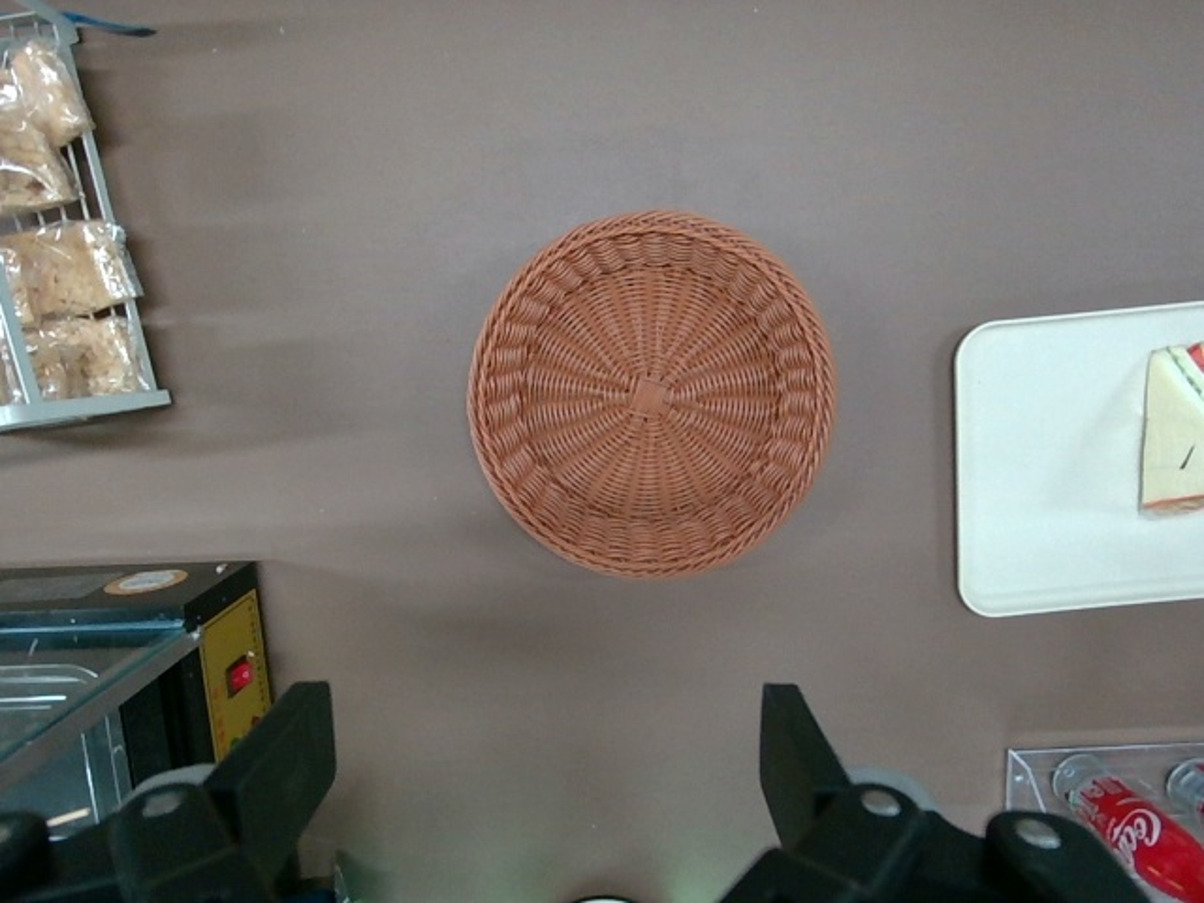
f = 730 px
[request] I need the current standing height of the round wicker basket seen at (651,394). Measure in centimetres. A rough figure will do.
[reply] It's 5 cm tall.
